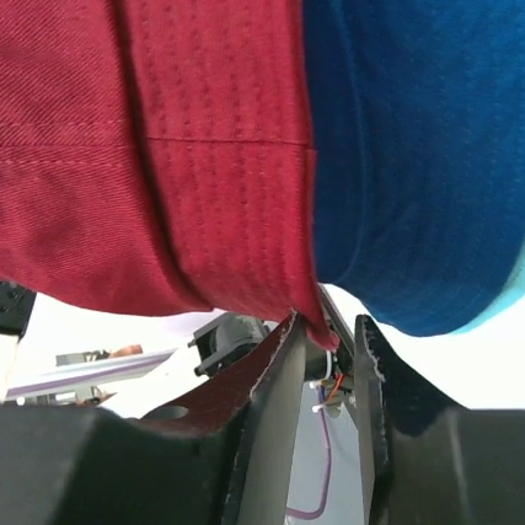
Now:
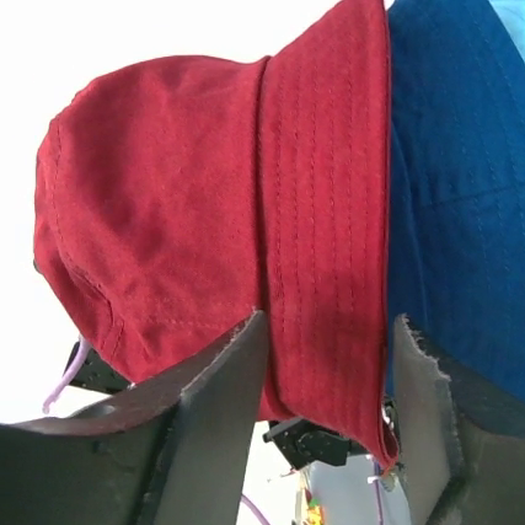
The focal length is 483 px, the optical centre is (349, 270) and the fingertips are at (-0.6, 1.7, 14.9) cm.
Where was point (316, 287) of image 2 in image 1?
[204, 77]
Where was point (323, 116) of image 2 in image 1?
out of view
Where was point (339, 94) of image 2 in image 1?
out of view
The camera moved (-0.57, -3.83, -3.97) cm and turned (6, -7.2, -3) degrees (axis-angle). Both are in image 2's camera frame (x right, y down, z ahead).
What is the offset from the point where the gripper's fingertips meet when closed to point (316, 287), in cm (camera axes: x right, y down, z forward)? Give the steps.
Same point in image 1: (204, 77)
Lens distortion: small
Corrected for the turn = (204, 77) rotated by (-6, 7.2, 3) degrees = (280, 133)
Parallax in y = 133 - 287 = -154 px
Pixels from centre = 133 - 270 = -137 px
Depth = (focal length * move down - pixels from centre * move ahead) / parallax = (483 * (-3.83) - (-137) * (-3.97)) / (-154) = (-1849.89 - 543.89) / (-154) = -2393.78 / (-154) = 15.5 cm
Right of the camera = (x - centre x) * depth / focal length = (316 - 349) * 15.5 / 483 = -1.1 cm
Down from the camera = (y - centre y) * depth / focal length = (287 - 270) * 15.5 / 483 = 0.5 cm
Offset = (right, down, depth) - fingertips = (-1.1, 0.5, 15.5) - (-0.6, 1.7, 14.9) = (-0.5, -1.2, 0.6) cm
Between the fingers? maybe
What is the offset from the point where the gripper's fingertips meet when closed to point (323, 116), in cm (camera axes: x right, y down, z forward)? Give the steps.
Same point in image 1: out of view, so can't triangulate
Depth ≈ 15.6 cm
Right of the camera = (x - centre x) * depth / focal length = (323 - 349) * 15.6 / 483 = -0.8 cm
Down from the camera = (y - centre y) * depth / focal length = (116 - 270) * 15.6 / 483 = -5.0 cm
Offset = (right, down, depth) - fingertips = (-0.8, -5.0, 15.6) - (-0.6, 1.7, 14.9) = (-0.2, -6.7, 0.7) cm
Between the fingers? no
